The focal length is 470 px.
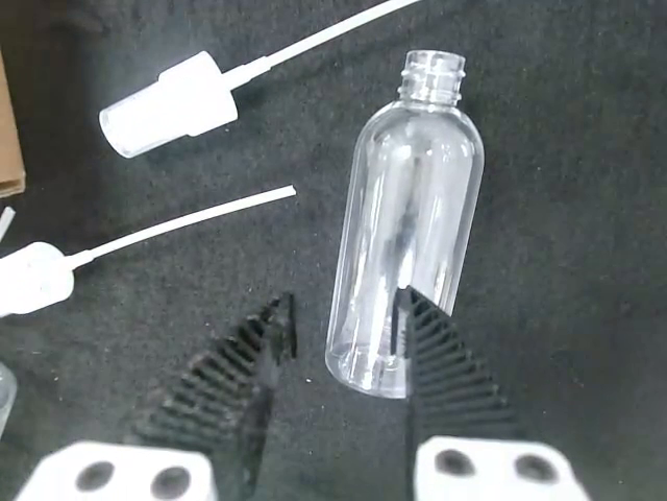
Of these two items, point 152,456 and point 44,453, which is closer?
point 152,456

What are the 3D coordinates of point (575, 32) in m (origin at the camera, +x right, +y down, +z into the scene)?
(0.087, -0.074, 0.166)

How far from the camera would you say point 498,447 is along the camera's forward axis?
7.8 centimetres

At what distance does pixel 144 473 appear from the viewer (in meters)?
0.07

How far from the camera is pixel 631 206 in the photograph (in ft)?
0.60

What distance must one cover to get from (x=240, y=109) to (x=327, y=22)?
0.141 ft

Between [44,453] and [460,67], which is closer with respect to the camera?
[460,67]

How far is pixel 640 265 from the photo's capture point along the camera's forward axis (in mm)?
188

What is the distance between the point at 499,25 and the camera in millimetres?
166

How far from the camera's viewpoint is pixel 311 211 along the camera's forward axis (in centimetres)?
18.2

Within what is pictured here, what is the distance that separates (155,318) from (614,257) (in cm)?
18.5

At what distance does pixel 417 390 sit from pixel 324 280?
9.8cm

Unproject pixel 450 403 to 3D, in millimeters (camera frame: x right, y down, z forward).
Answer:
(23, 30, 91)

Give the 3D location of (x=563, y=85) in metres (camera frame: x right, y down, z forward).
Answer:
(0.084, -0.057, 0.171)

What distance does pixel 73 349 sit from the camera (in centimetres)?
19.6

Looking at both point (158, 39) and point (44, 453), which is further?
point (44, 453)

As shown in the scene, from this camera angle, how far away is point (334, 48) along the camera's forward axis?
0.549 ft

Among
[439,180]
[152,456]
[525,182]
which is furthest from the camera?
[525,182]

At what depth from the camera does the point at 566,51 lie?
0.17 metres

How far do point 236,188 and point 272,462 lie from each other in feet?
0.40

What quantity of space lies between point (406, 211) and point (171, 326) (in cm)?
10.9

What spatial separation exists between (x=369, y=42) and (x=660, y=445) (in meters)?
0.21

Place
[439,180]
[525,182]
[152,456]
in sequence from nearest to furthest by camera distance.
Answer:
[152,456]
[439,180]
[525,182]
